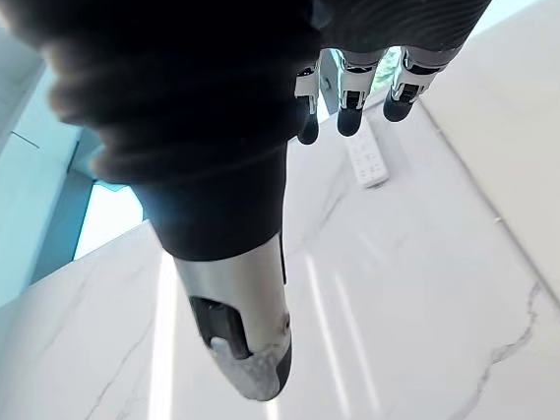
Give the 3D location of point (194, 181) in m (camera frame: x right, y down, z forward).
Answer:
(-0.015, -0.005, 0.052)

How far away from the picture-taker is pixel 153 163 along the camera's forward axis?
0.050m

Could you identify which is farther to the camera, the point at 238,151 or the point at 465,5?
the point at 465,5

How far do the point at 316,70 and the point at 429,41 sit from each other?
0.074 m

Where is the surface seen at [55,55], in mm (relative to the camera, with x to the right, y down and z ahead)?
(-34, -24, 45)

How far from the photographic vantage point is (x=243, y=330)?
2.89 inches

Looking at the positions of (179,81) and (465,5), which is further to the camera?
(465,5)

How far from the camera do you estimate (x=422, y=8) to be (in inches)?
2.79

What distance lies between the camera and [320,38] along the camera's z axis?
0.210 feet

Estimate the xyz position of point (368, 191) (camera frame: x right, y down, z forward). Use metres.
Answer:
(0.181, -0.038, 0.606)

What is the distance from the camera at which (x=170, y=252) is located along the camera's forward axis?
64 mm

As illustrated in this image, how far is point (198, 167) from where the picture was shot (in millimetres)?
51

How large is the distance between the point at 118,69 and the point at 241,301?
0.169 feet

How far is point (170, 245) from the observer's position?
2.43 inches

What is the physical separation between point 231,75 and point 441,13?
0.060 m

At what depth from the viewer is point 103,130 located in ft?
0.168

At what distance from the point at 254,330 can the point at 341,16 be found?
0.079 metres

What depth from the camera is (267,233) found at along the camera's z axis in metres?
0.065

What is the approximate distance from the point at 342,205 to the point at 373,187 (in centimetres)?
7.2

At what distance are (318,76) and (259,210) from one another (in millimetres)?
127

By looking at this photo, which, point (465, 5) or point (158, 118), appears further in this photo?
point (465, 5)
